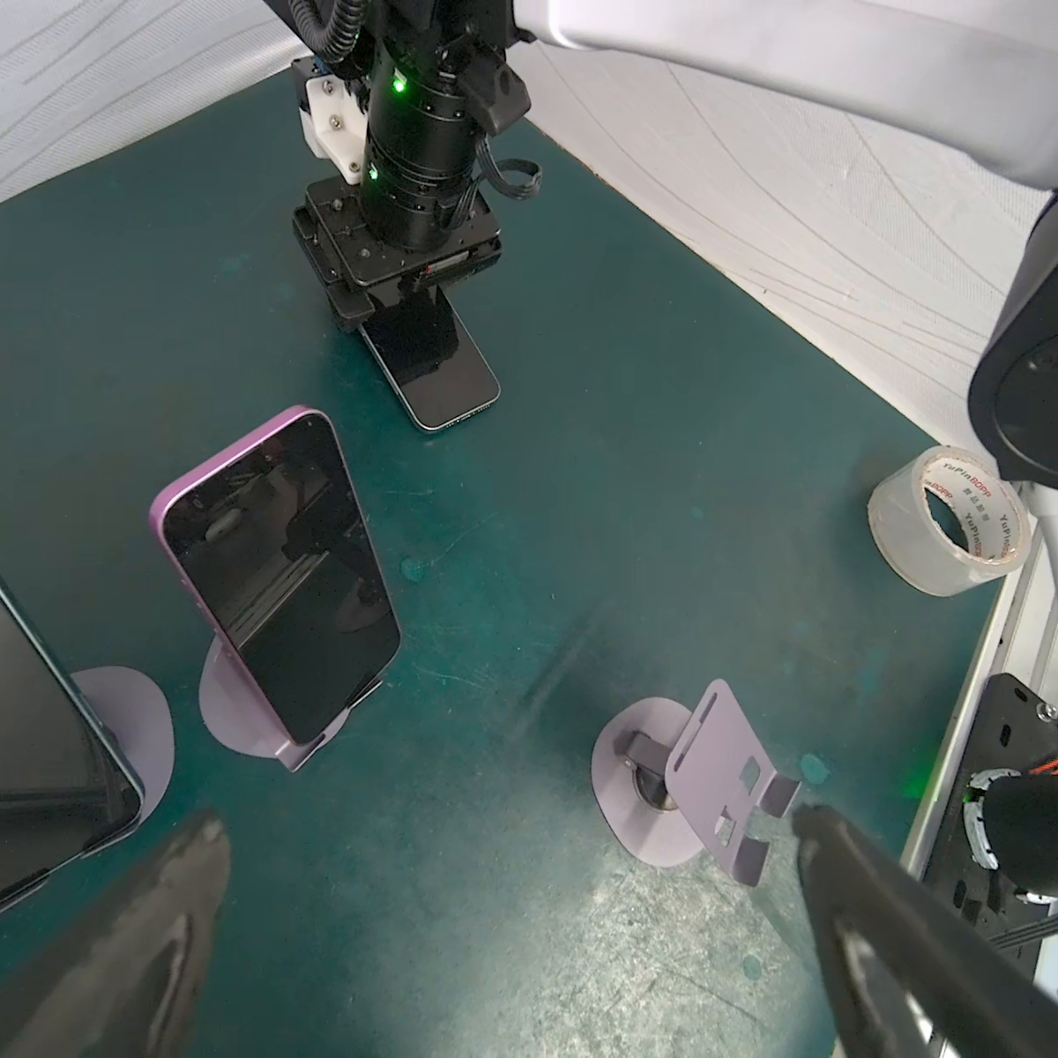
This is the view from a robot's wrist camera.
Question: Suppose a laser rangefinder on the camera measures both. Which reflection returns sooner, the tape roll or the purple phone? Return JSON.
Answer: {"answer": "the purple phone"}

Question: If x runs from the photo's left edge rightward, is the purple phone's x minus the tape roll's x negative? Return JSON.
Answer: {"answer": "yes"}

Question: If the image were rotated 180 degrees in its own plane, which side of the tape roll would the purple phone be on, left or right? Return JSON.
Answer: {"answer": "right"}

